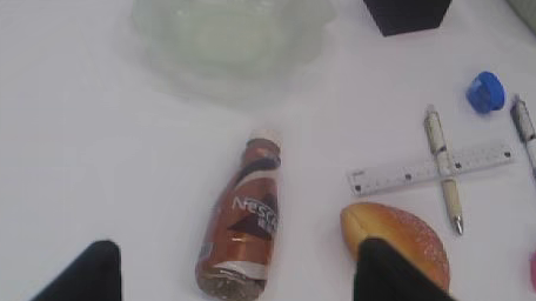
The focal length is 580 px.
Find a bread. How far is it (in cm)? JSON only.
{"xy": [395, 225], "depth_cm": 47.1}
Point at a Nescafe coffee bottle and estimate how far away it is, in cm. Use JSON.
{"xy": [239, 242], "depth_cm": 45.6}
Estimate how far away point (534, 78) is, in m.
0.650
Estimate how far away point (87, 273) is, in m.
0.101
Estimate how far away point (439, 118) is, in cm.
61.1
